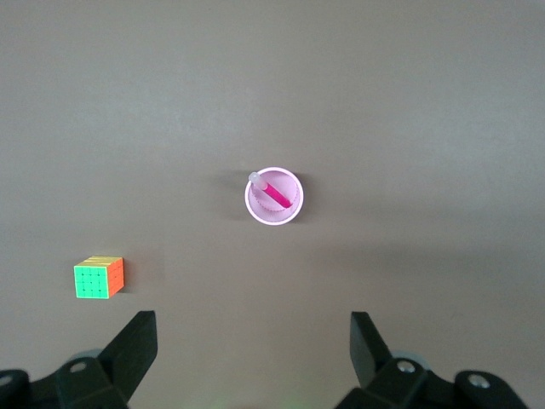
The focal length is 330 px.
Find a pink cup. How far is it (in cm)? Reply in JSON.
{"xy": [266, 210], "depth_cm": 58.9}
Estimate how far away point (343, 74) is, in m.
0.570
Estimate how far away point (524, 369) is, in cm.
64.2
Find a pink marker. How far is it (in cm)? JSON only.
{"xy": [256, 179], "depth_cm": 49.6}
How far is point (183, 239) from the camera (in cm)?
62.4
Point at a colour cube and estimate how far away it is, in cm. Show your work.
Position in the image: (99, 274)
Edge pixels: (99, 256), (99, 297)
Apparent span = 297 - 256 = 41 px
Actual span ≈ 7.5 cm
Depth = focal length × actual span / apparent span = 330 × 7.5 / 41 = 60.4 cm
